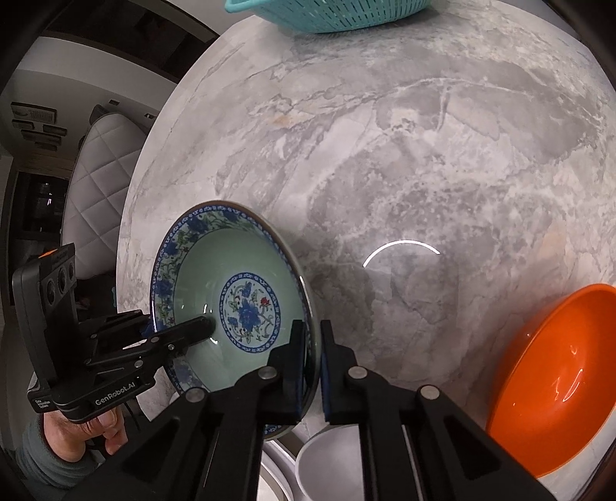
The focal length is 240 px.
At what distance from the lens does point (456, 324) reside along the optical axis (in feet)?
0.378

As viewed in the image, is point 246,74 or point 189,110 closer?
point 246,74

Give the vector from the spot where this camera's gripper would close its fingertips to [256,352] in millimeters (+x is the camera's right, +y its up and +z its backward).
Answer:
(-38, -25, -26)

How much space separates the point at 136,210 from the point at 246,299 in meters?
0.310

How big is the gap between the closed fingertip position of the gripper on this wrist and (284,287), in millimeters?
31

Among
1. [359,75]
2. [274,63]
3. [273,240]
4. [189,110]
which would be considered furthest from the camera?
[189,110]

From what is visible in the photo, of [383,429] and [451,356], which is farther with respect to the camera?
[451,356]

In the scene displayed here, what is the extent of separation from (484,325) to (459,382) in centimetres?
3.8

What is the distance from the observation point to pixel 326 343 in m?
0.094

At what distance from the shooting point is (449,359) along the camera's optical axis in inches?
4.53

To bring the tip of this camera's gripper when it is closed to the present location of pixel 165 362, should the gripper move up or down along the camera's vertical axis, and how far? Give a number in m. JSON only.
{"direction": "down", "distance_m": 0.032}

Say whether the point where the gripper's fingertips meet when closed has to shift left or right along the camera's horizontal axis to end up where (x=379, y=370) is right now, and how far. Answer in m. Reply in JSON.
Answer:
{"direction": "right", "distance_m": 0.044}

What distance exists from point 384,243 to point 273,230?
0.235 ft

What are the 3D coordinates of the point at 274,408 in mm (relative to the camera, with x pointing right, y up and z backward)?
(-11, -46, -66)

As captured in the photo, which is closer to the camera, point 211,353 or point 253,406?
point 253,406

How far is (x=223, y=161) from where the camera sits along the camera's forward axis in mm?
209

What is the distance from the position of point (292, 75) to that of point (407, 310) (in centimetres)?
23.3

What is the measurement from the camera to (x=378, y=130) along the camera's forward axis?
0.460 feet

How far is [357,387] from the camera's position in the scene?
71 millimetres

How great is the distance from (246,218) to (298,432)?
6.65 inches

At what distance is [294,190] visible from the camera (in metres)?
0.168

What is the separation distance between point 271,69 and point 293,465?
37.7cm

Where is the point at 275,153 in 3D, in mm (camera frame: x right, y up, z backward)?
(-28, 93, -179)

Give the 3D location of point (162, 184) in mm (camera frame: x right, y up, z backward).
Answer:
(-204, 112, -268)

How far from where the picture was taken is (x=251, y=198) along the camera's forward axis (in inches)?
7.36

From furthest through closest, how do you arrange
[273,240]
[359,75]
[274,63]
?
[274,63] > [359,75] > [273,240]

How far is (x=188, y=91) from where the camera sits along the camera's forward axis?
0.274m
